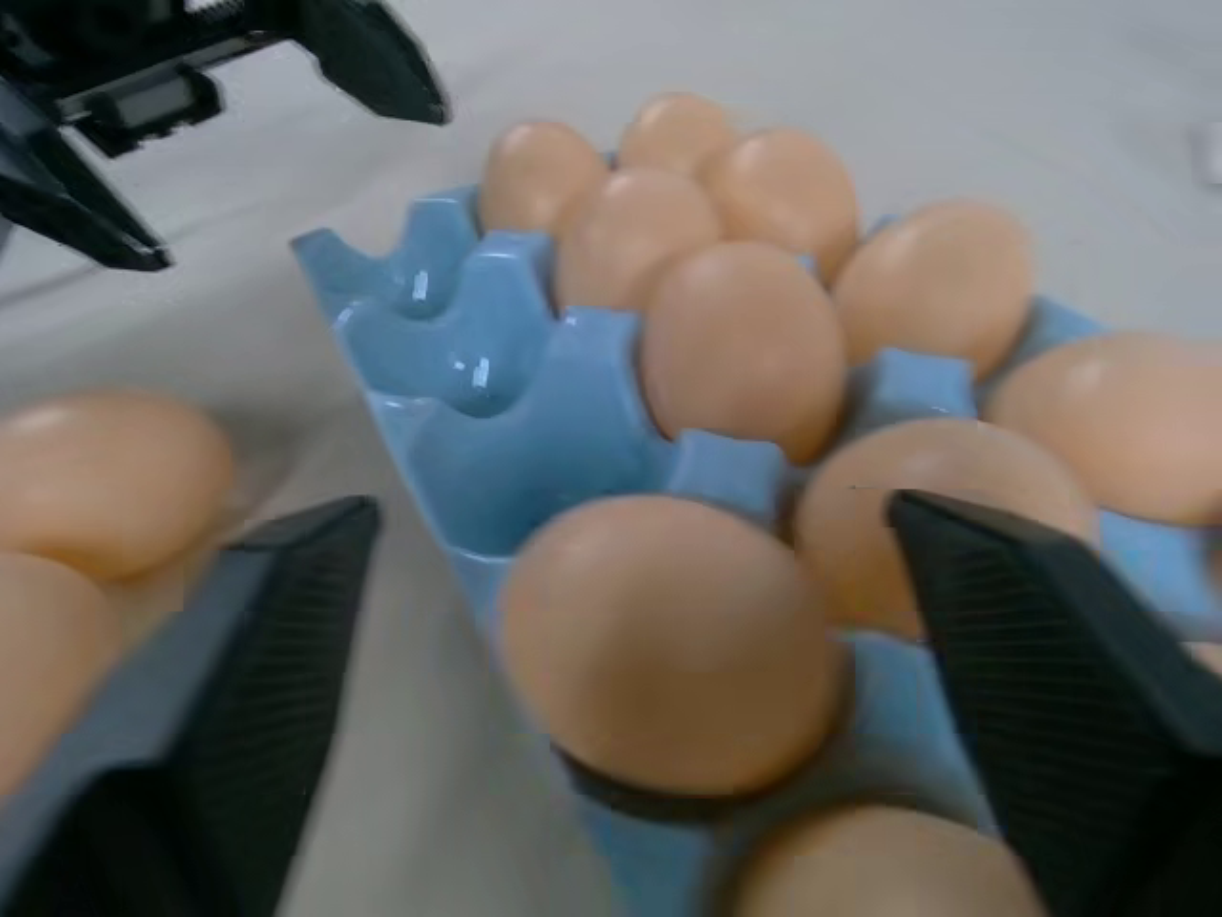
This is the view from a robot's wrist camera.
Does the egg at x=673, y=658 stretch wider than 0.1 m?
Nope
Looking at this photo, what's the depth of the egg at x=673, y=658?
About 0.098 m
